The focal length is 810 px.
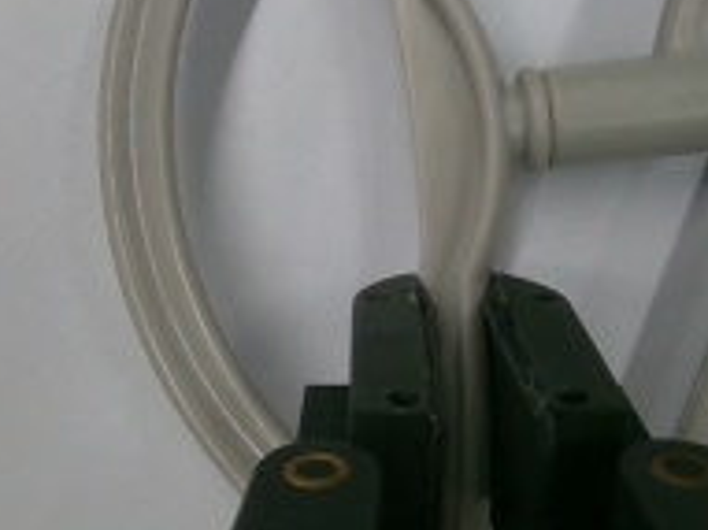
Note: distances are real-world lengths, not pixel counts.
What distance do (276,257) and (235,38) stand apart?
33mm

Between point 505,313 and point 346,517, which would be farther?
point 505,313

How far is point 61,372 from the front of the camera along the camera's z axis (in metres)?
0.119

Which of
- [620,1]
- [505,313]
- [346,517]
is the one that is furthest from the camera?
[620,1]

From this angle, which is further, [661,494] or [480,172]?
[480,172]

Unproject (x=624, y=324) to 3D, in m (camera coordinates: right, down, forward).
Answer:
(0.034, 0.007, 0.100)

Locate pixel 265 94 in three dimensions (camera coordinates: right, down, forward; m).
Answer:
(-0.013, -0.025, 0.120)

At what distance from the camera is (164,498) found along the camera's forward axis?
115 millimetres

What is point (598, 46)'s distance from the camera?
115 millimetres

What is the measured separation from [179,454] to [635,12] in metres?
0.091

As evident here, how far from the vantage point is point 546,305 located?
90 millimetres

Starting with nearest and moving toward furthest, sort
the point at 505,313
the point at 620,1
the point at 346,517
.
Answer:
the point at 346,517
the point at 505,313
the point at 620,1

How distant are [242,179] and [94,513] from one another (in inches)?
2.09

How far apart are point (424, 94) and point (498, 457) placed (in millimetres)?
42

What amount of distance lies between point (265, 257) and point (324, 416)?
0.038 m

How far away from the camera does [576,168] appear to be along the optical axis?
108mm

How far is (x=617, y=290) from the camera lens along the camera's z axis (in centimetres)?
10.8

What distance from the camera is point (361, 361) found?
8.1cm

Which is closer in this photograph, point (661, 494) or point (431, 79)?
point (661, 494)

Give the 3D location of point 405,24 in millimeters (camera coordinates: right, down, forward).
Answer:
(6, -29, 97)

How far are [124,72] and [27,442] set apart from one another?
2.27 inches

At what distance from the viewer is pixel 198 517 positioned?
4.36 inches

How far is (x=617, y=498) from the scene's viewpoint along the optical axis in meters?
0.068
